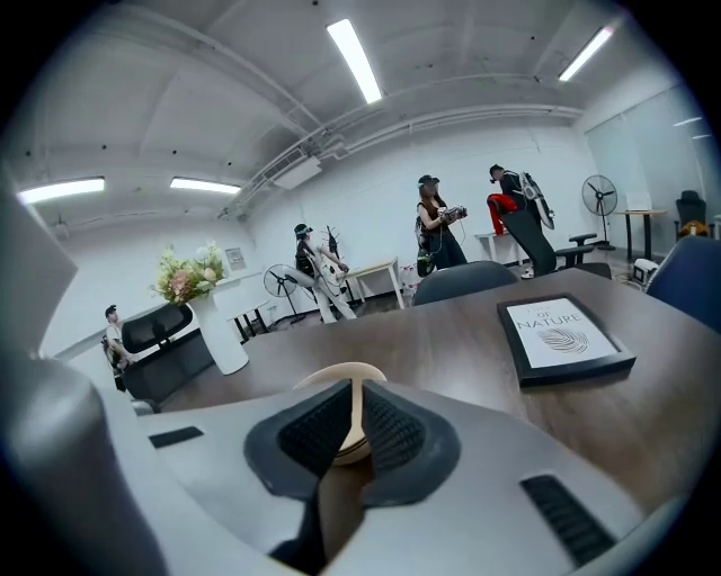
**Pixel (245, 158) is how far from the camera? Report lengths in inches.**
84.2

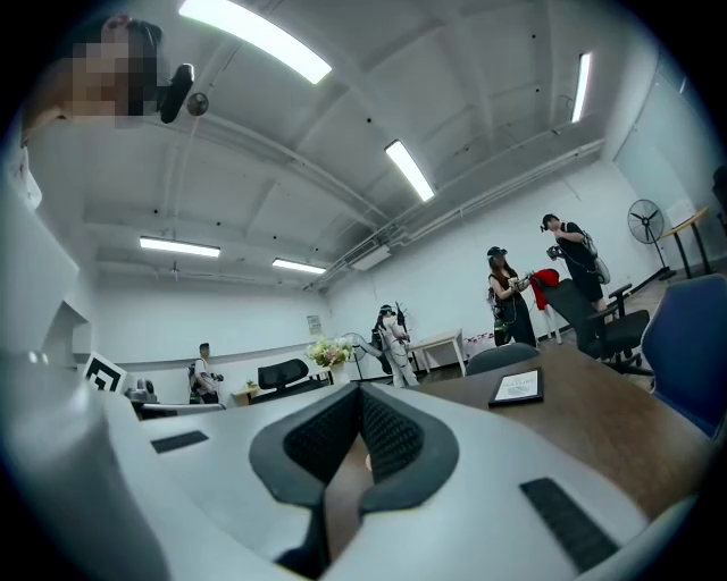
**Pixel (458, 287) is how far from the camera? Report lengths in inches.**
119.0

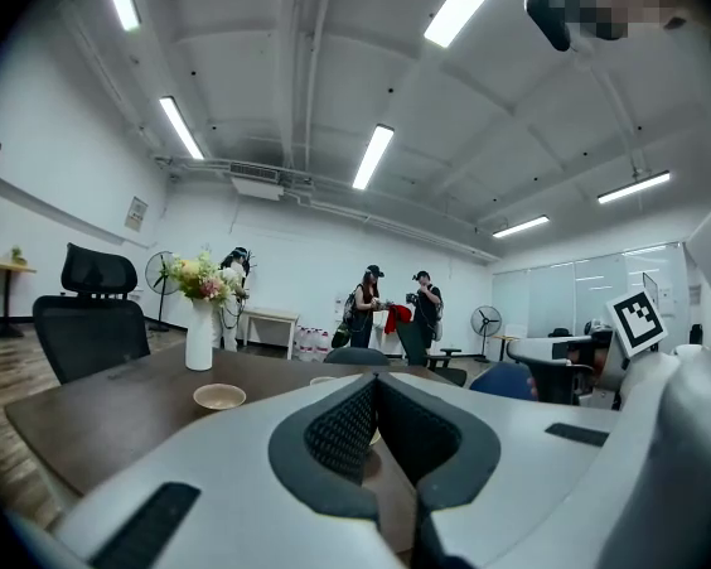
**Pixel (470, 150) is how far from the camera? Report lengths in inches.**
91.6

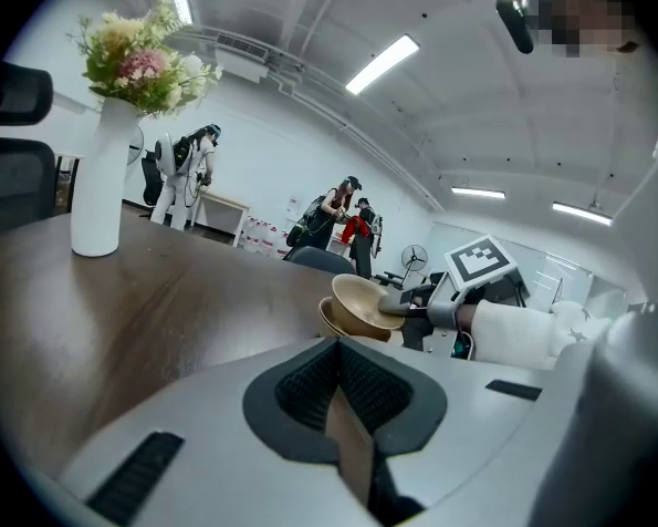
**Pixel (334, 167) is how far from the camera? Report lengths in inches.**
118.4

